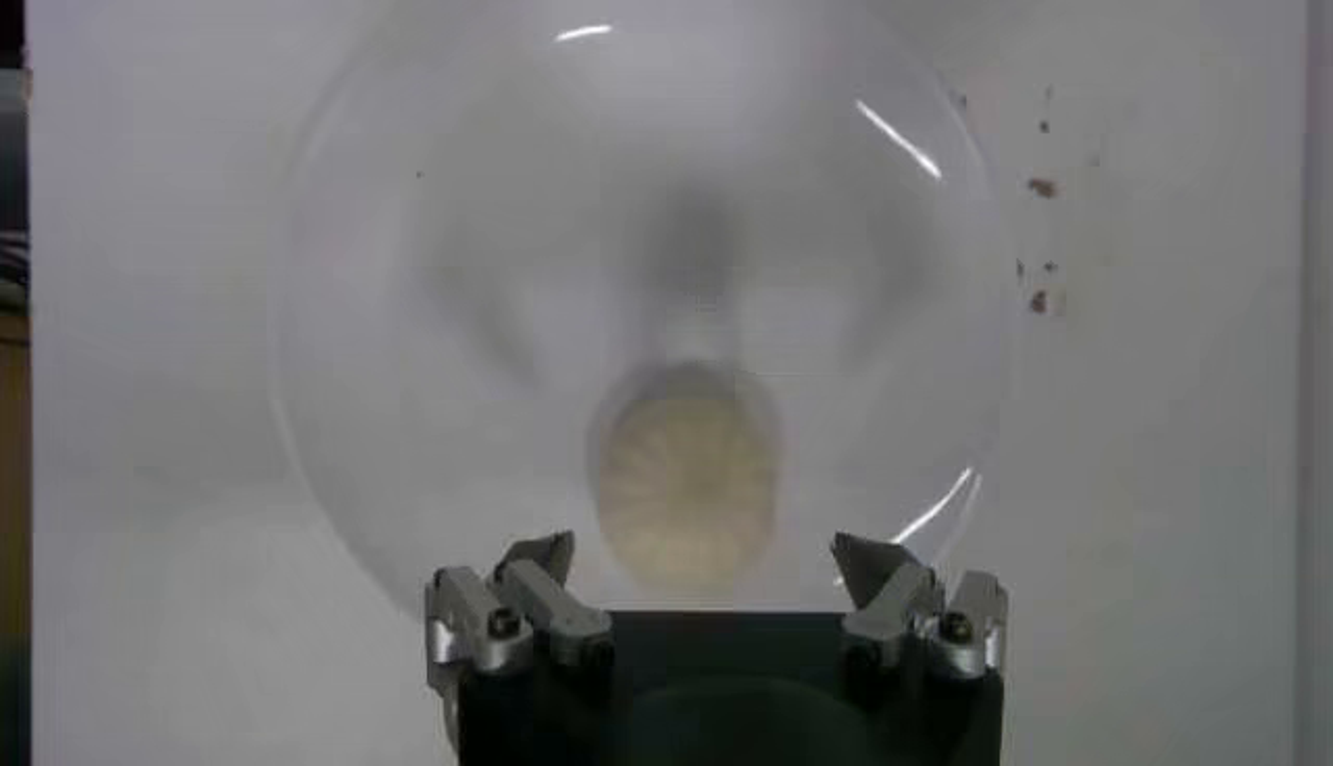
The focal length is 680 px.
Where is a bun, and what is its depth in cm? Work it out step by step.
Pixel: (684, 477)
Opposite edges: (686, 394), (686, 590)
Size in the image = 590 - 394 = 196 px
Real size ~ 8.7 cm
Depth = focal length * real size / size in the image = 680 * 8.7 / 196 = 30.2 cm
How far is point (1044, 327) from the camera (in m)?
0.335
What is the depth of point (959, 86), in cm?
32.4
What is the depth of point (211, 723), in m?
0.286
